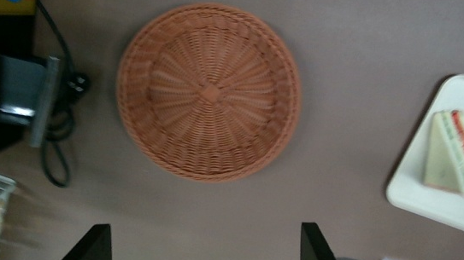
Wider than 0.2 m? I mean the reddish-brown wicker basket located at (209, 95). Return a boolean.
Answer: true
